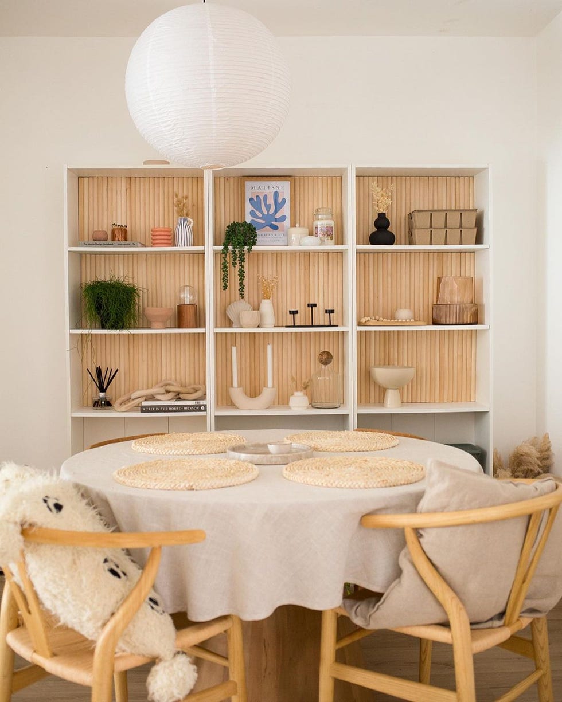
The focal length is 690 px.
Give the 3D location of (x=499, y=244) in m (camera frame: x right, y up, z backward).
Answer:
(1.25, 0.61, -3.95)

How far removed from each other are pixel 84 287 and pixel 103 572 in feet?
8.12

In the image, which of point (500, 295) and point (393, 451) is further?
point (500, 295)

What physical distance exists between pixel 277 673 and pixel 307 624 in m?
0.30

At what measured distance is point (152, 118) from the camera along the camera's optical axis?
2086 millimetres

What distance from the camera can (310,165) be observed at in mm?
3635

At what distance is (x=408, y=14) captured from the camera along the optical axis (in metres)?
3.62

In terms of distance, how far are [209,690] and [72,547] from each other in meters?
0.51

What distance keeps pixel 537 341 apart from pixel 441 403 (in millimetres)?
654

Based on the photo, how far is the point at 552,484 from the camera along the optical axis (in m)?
1.72

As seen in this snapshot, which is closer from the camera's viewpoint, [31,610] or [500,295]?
[31,610]

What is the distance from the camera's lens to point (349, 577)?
1.77 metres

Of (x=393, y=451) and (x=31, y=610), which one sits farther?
(x=393, y=451)

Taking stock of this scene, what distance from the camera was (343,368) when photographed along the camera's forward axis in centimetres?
389

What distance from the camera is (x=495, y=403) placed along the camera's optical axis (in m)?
3.98

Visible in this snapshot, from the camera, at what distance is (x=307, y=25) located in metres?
3.73

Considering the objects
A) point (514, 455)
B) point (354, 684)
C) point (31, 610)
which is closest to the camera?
point (31, 610)

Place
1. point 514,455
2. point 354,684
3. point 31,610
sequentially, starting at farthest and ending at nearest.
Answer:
point 514,455
point 354,684
point 31,610

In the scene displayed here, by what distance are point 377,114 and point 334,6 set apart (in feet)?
2.09

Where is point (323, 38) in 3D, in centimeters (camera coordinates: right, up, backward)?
(24, 176, -388)

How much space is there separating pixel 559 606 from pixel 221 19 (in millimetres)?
2673

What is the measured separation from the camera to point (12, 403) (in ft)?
12.8

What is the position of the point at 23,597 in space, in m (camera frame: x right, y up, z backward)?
(-0.59, -0.56, -1.57)
